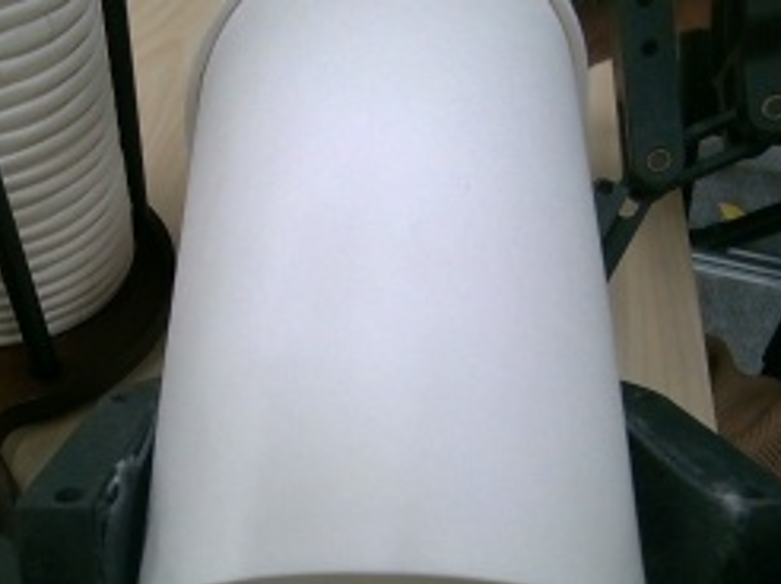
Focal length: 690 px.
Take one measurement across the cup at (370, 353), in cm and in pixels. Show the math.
True size ≈ 4.8 cm
Edge pixels: (166, 353), (614, 353)
Apparent size = 614 - 166 = 448 px
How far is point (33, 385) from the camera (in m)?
0.186
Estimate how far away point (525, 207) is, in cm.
7.1
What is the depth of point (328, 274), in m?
0.066
